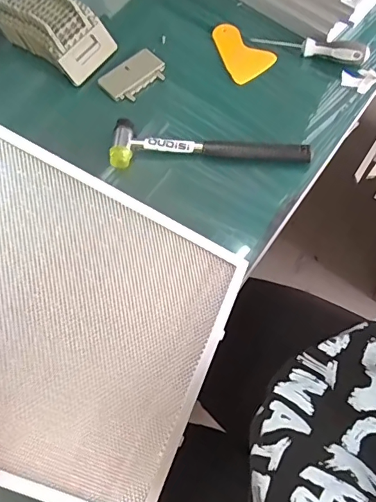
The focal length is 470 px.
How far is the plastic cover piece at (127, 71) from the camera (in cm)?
63.6
